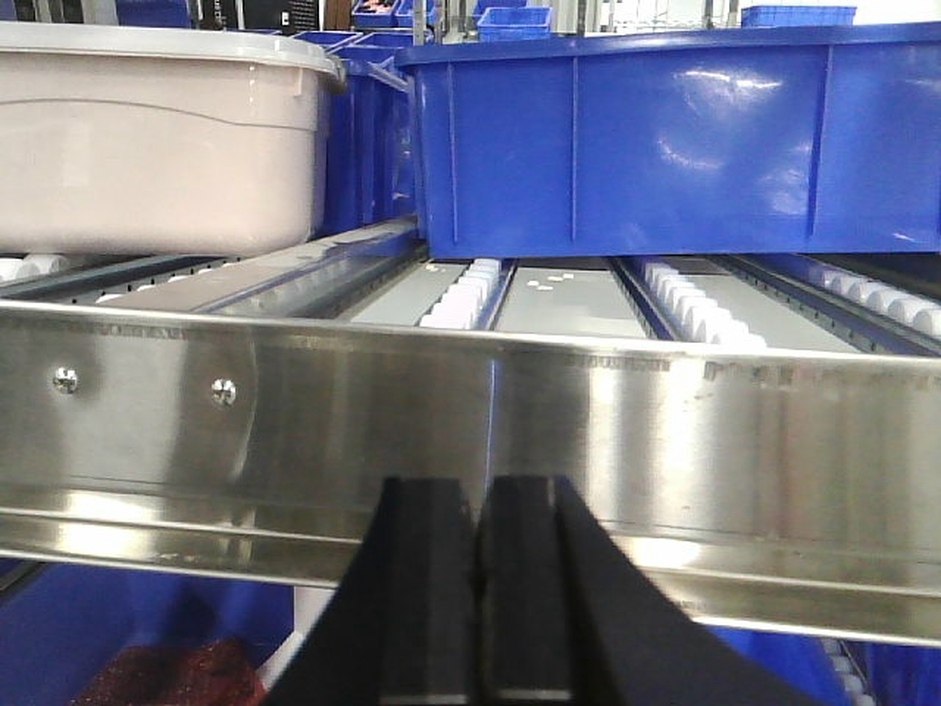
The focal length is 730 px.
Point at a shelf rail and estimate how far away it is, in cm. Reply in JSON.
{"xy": [616, 427], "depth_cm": 22.9}
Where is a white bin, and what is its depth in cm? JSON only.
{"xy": [146, 140], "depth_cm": 49.5}
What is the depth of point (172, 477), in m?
0.247
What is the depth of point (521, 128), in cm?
57.3
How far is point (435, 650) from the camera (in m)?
0.073
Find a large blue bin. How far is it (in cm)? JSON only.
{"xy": [677, 134], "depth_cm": 56.6}
